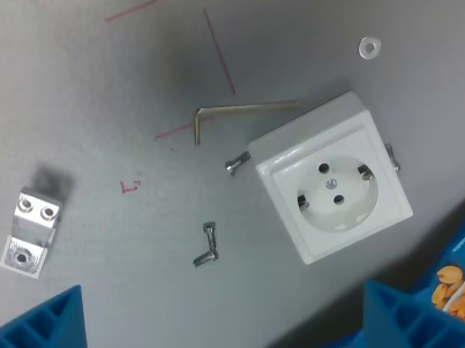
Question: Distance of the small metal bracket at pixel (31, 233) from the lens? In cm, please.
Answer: Its depth is about 38.2 cm.

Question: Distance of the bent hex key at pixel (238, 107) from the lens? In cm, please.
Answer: Its depth is about 38.2 cm.

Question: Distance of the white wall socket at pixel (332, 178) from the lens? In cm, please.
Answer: Its depth is about 36.6 cm.

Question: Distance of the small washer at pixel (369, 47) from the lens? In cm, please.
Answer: Its depth is about 37.2 cm.

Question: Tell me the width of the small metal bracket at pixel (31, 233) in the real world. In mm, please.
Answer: Roughly 22 mm.

